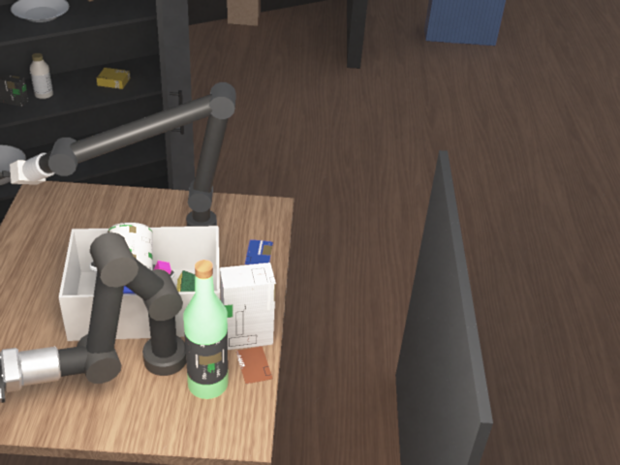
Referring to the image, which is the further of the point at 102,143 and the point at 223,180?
the point at 223,180

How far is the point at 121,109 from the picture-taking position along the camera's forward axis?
9.254ft

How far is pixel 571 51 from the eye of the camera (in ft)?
13.51

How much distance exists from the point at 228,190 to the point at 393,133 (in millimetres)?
813

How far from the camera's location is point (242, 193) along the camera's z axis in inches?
119.92

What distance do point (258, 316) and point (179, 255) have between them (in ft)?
0.92

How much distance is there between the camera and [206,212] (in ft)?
5.97

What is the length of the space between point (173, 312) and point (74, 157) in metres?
0.39

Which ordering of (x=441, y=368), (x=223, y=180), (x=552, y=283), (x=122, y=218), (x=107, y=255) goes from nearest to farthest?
(x=107, y=255) → (x=441, y=368) → (x=122, y=218) → (x=552, y=283) → (x=223, y=180)

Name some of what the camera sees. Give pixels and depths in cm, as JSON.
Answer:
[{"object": "card", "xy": [259, 252], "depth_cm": 181.4}]

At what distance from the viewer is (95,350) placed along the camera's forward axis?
1402mm

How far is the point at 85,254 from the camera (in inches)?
66.79

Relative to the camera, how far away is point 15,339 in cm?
157.6

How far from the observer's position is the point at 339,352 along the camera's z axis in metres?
2.46

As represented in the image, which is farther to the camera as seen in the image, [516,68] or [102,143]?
[516,68]

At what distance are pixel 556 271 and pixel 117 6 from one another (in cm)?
170.7

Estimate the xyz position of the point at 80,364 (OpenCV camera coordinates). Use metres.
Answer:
(-0.401, 0.231, 1.403)

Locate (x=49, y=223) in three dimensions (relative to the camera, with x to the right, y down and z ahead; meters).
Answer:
(-0.600, -0.021, 1.850)
